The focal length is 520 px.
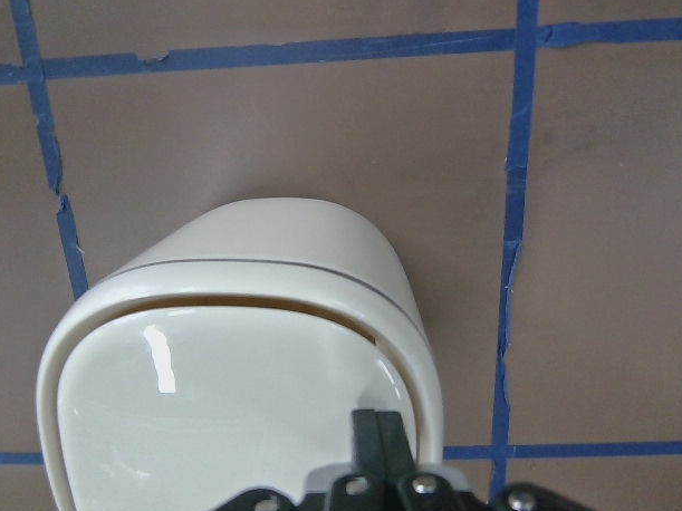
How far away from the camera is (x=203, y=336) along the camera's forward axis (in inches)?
5.74

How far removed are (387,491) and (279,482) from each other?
0.180ft

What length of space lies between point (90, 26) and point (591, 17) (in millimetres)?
237

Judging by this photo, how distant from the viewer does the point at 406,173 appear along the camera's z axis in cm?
26.6

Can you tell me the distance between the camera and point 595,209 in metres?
0.268

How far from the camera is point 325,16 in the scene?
242 millimetres

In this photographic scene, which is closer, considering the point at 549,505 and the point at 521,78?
the point at 549,505

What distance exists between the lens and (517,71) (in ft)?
0.812

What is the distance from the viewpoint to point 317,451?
0.158 m

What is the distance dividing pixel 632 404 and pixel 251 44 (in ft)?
0.964

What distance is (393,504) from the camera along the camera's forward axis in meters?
0.117

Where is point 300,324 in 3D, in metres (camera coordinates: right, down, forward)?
(-0.011, 0.019, 0.143)

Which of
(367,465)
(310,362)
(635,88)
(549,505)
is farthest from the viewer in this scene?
(635,88)

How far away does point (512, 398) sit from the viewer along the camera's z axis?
1.009ft

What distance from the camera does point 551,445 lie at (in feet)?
1.042

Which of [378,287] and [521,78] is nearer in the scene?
[378,287]

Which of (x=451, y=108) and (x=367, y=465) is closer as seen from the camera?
(x=367, y=465)

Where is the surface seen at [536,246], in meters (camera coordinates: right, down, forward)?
(0.105, -0.005, 0.276)

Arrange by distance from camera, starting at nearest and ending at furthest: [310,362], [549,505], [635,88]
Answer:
[549,505], [310,362], [635,88]

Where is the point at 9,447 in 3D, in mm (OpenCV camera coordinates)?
(-215, 125, 334)

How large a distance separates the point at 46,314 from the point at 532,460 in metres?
0.306

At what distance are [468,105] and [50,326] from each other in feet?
0.866
